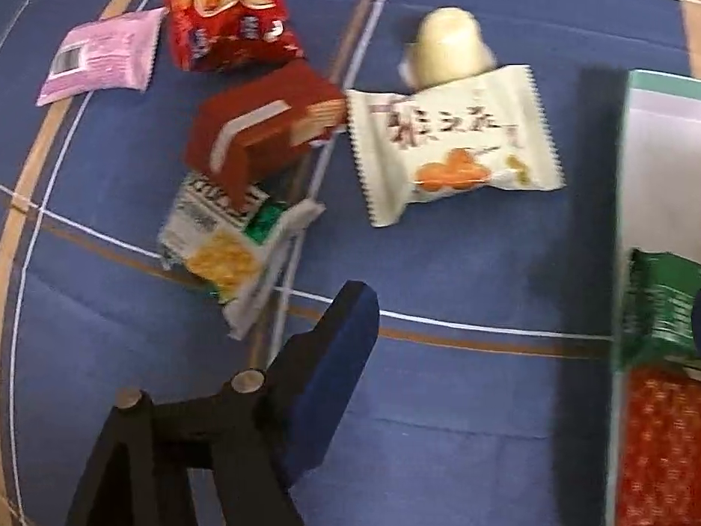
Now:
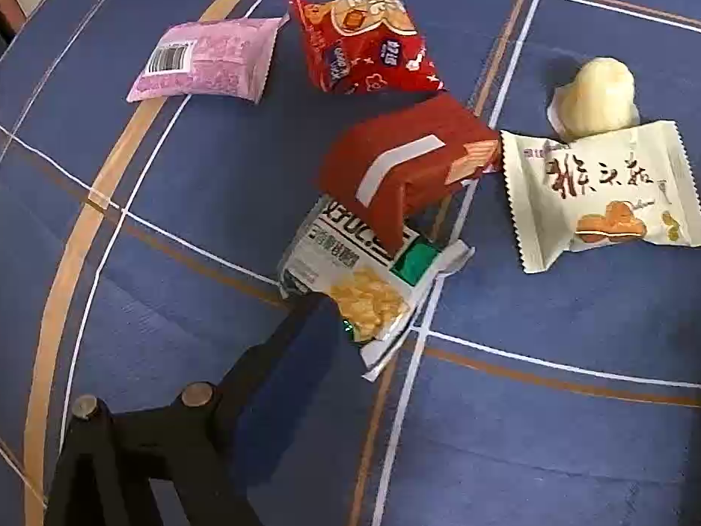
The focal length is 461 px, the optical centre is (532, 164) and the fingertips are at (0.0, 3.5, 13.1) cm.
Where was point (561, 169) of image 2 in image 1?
[402, 121]
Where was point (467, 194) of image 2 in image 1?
[323, 155]
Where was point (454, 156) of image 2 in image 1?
[295, 118]
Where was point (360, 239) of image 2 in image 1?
[218, 206]
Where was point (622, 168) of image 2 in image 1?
[464, 115]
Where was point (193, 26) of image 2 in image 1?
[89, 26]
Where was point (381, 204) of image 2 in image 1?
[228, 170]
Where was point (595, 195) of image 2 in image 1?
[436, 144]
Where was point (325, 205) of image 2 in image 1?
[192, 177]
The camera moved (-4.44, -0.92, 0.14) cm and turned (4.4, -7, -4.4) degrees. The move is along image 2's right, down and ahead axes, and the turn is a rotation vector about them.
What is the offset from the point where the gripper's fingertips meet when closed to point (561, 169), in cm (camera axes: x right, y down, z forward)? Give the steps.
Same point in image 1: (402, 121)
Lens distortion: small
Corrected for the turn = (402, 121) rotated by (-4.4, 7, 4.4) degrees = (464, 150)
Parallax in x = 464 - 561 = -97 px
Pixels from centre = 464 - 532 = -68 px
Depth = (focal length * move right - pixels from centre * move ahead) / parallax = (461 * (-4.44) - (-68) * 0.14) / (-97) = (-2046.84 - (-9.52)) / (-97) = -2037.32 / (-97) = 21.0 cm
Right of the camera = (x - centre x) * depth / focal length = (561 - 532) * 21.0 / 461 = 1.3 cm
Down from the camera = (y - centre y) * depth / focal length = (169 - 164) * 21.0 / 461 = 0.2 cm
From the fingertips = (right, down, depth) - fingertips = (1.3, 0.2, 21.0) - (0.0, 3.5, 13.1) = (1.3, -3.3, 7.9) cm
Between the fingers? no
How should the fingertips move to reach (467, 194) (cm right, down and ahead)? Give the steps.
Same point in image 1: (323, 155)
Lens distortion: too large to triangulate
Estimated depth: about 21.4 cm
Right of the camera = (x - centre x) * depth / focal length = (467 - 532) * 21.4 / 461 = -3.0 cm
Down from the camera = (y - centre y) * depth / focal length = (194 - 164) * 21.4 / 461 = 1.4 cm
From the fingertips = (right, down, depth) - fingertips = (-3.0, 1.4, 21.4) - (0.0, 3.5, 13.1) = (-3.0, -2.1, 8.3) cm
Between the fingers? no
